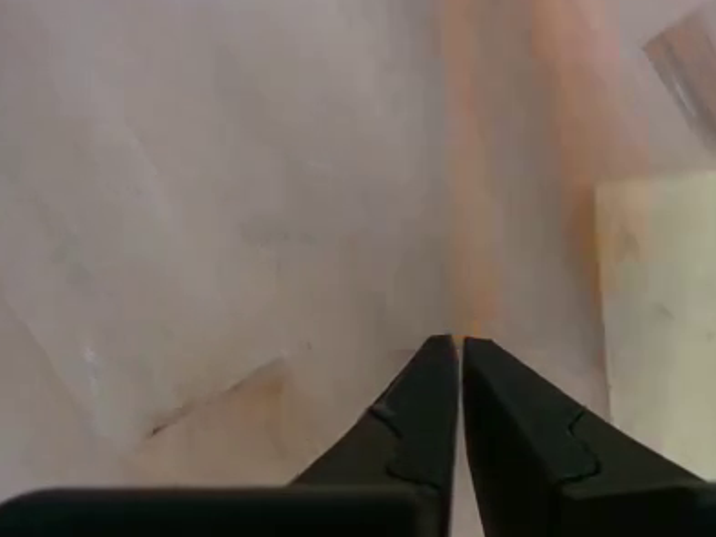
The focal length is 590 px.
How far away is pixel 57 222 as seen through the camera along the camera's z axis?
0.408 ft

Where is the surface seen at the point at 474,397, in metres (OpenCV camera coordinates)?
(0.018, 0.020, 0.092)

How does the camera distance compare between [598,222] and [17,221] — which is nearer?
[598,222]

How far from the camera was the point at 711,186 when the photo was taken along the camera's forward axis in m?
0.099

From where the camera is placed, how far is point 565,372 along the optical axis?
105 mm

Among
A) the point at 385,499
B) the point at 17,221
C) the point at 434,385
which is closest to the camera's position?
the point at 385,499

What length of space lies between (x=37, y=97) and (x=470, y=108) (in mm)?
86

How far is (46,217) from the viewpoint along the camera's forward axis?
0.409 feet

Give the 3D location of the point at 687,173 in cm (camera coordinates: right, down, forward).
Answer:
(5.8, -1.7, 10.0)

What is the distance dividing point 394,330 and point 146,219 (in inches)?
2.10

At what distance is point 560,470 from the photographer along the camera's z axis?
6.1 cm

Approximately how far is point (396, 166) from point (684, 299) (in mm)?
57

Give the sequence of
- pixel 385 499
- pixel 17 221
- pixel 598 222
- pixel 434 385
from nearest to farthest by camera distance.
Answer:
pixel 385 499, pixel 434 385, pixel 598 222, pixel 17 221

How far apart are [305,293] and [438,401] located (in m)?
0.044

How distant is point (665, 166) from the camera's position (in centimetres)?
10.0

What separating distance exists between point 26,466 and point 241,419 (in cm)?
4.8

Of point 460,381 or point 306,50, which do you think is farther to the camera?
point 306,50

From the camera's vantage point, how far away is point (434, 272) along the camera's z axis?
0.359 feet

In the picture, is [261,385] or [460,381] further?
[261,385]

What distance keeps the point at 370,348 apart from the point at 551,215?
41 mm

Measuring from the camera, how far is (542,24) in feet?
0.341

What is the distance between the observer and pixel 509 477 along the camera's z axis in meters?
0.077

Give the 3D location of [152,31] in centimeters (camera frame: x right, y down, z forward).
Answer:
(-4.0, -4.6, 11.9)
